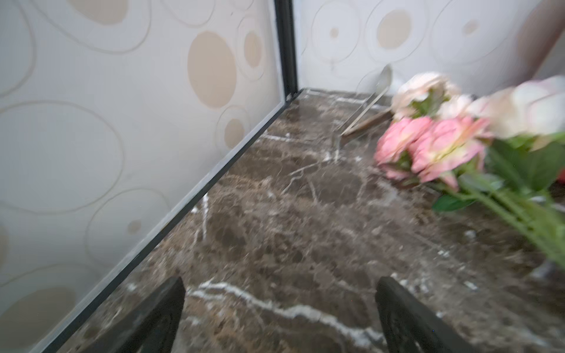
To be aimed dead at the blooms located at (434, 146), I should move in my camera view up.
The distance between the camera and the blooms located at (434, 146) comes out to 191 mm.
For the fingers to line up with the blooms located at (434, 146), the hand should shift 151 mm to the right.
